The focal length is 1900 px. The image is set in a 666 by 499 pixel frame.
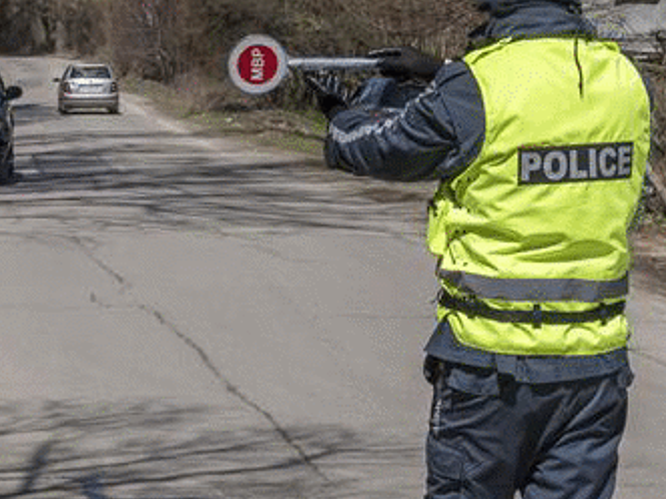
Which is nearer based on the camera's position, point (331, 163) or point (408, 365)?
point (331, 163)

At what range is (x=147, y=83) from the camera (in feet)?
217

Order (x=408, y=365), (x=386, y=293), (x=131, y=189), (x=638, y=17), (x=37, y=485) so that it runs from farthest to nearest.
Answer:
1. (x=638, y=17)
2. (x=131, y=189)
3. (x=386, y=293)
4. (x=408, y=365)
5. (x=37, y=485)

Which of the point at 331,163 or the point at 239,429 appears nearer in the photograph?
the point at 331,163

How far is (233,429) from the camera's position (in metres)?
9.12

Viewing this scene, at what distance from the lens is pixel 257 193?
79.1 feet

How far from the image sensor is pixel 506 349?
174 inches

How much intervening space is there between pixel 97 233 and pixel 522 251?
14.2 m

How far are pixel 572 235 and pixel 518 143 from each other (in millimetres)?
256

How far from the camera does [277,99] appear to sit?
45616mm

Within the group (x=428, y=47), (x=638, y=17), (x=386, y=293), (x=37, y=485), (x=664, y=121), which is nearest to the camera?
(x=37, y=485)

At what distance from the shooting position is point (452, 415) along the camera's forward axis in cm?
452

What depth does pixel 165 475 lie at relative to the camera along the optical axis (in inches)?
318

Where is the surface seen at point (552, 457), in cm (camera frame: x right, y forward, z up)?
(52, 454, -50)

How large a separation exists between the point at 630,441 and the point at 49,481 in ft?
9.25

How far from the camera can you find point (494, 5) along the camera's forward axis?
463 centimetres

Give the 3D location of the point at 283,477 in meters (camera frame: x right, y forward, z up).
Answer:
(-0.21, 8.08, -0.97)

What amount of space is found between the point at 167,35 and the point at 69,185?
36.5 metres

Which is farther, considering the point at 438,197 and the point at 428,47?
the point at 428,47

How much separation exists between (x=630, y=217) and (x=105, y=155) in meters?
28.1

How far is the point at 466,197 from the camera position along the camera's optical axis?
453 cm

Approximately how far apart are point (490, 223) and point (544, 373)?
0.38 meters

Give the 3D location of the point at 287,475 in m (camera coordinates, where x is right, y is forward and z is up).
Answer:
(-0.19, 8.12, -0.97)
